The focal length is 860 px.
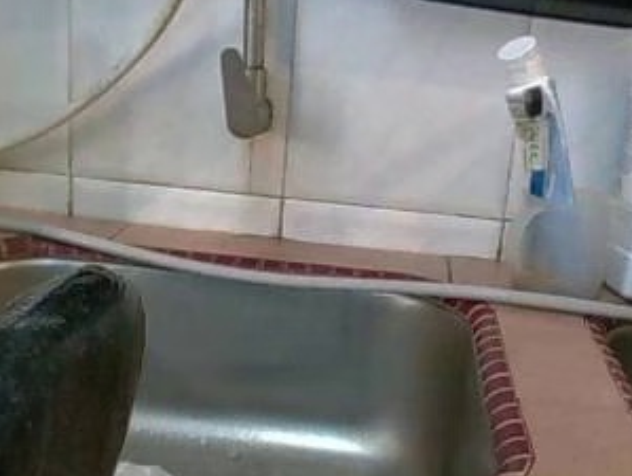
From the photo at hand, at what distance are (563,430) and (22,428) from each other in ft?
1.32

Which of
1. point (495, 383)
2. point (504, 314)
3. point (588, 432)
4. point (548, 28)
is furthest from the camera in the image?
point (548, 28)

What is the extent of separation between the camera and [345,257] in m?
0.70

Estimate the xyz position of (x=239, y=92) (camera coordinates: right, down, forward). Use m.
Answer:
(-0.057, -0.111, 0.645)

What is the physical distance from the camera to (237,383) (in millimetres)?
682

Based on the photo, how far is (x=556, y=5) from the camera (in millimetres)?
646

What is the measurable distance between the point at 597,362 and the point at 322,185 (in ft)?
0.96

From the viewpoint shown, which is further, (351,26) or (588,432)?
(351,26)

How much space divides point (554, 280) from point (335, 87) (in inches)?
9.45

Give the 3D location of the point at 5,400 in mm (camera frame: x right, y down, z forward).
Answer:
(-25, 13, 68)

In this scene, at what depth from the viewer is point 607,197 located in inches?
25.73

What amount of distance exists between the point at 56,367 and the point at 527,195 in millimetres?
571

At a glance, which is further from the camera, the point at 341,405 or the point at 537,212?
the point at 341,405

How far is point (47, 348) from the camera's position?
0.08 m

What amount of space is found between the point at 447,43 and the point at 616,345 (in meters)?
0.27

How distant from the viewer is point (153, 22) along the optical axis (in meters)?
0.66

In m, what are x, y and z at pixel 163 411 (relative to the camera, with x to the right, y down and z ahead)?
(-0.123, 0.141, 0.690)

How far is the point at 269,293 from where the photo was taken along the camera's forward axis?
0.66m

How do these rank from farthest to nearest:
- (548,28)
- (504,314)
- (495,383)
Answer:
(548,28), (504,314), (495,383)

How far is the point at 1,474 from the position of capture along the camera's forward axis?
0.205ft

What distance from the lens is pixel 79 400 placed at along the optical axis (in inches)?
3.12

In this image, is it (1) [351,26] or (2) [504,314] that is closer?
(2) [504,314]

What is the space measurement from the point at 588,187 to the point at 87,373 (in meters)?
0.66
